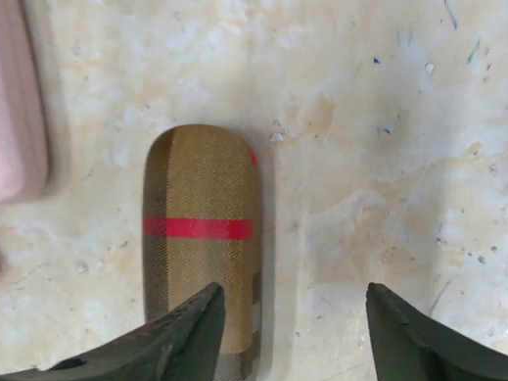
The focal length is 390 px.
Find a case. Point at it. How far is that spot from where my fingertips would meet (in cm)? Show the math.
Where the fingertips would meet: pixel (297, 290), depth ≈ 14.9 cm
Case: pixel (199, 235), depth ≈ 18.8 cm
Forward = object depth − fingertip depth = 18.8 − 14.9 = 3.9 cm
Right of the fingertips ≈ -4.9 cm
Down from the fingertips ≈ -2.1 cm
Total distance = √(forward² + right² + down²) = √(3.9² + (-4.9)² + (-2.1)²) = 6.6 cm
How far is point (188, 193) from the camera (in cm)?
18.7
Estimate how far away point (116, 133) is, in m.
0.24
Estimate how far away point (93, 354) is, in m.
0.08
